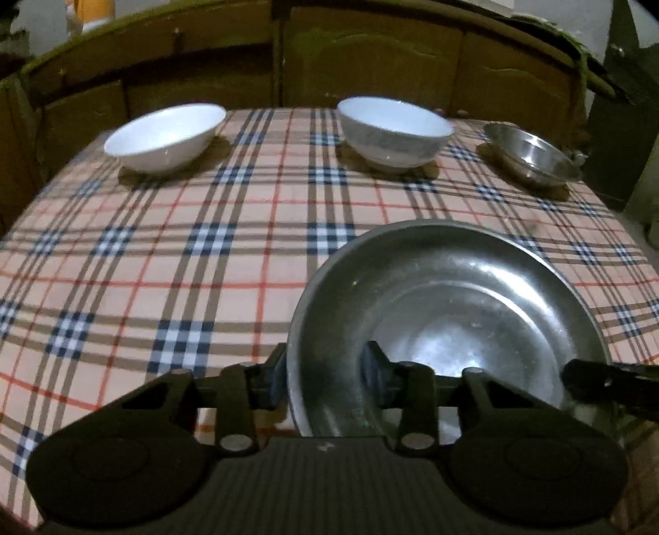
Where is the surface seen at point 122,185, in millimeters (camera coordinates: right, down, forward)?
(-222, -103, 263)

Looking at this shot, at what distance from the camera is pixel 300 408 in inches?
4.27

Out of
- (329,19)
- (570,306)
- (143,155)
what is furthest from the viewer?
(329,19)

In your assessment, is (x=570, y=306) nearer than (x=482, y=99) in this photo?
Yes

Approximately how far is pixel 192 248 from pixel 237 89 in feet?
1.54

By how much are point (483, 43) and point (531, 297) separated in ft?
1.83

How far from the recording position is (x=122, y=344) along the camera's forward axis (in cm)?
15.3

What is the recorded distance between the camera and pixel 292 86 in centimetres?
50.2

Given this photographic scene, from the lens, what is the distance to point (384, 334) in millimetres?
167

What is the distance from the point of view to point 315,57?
1.509 ft

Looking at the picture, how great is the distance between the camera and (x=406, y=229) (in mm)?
181

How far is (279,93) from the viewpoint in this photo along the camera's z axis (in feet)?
1.70

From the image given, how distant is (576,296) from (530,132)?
0.60 meters

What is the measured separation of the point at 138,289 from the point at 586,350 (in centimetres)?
29.9

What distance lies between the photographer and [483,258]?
0.19m

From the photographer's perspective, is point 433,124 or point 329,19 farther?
point 329,19

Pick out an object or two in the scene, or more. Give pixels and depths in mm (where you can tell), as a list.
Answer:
- deeper white bowl [393, 131]: 232 mm
- shallow white bowl [164, 137]: 295 mm
- small steel bowl [531, 158]
- large steel plate [445, 312]: 179 mm
- table [164, 268]: 195 mm

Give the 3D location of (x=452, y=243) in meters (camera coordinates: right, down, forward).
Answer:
(0.081, -0.026, 0.192)
